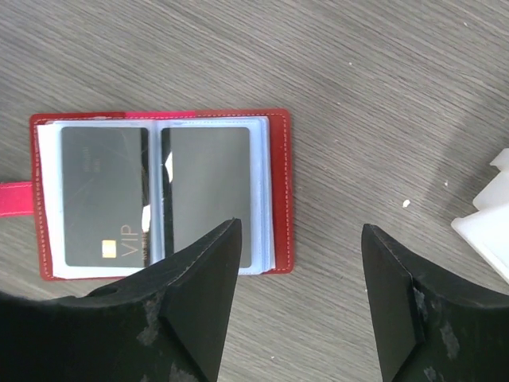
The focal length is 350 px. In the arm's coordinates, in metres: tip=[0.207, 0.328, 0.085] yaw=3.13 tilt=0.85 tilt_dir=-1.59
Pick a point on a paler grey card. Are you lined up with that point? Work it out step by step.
Paler grey card: pixel (205, 151)
Going straight down, the gripper lands at: (299, 214)
Error right in the picture ≈ -0.057 m
Error up in the picture ≈ 0.039 m
Picture right, in the arm's axes = (cos(yaw), sin(yaw)) = (cos(3.13), sin(3.13)) = (-1.000, 0.012)
Picture up, in the arm's axes = (-sin(yaw), cos(yaw)) = (-0.012, -1.000)
Move = error right · picture right + error up · picture up = -0.057 · (-1.000, 0.012) + 0.039 · (-0.012, -1.000) = (0.057, -0.040) m
Goal = tip + move = (0.207, 0.328) + (0.057, -0.040) = (0.264, 0.288) m
Length of the move = √(0.057² + (-0.040)²) = 0.070 m
Lined up (within 0.02 m)? 0.070 ≥ 0.02, so no
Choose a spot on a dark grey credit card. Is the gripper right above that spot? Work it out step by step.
Dark grey credit card: pixel (105, 151)
Going straight down, the gripper lands at: (299, 214)
Error right in the picture ≈ -0.117 m
Error up in the picture ≈ 0.039 m
Picture right, in the arm's axes = (cos(yaw), sin(yaw)) = (cos(3.13), sin(3.13)) = (-1.000, 0.012)
Picture up, in the arm's axes = (-sin(yaw), cos(yaw)) = (-0.012, -1.000)
Move = error right · picture right + error up · picture up = -0.117 · (-1.000, 0.012) + 0.039 · (-0.012, -1.000) = (0.117, -0.040) m
Goal = tip + move = (0.207, 0.328) + (0.117, -0.040) = (0.324, 0.288) m
Length of the move = √(0.117² + (-0.040)²) = 0.124 m
Lined up (within 0.02 m)? 0.124 ≥ 0.02, so no
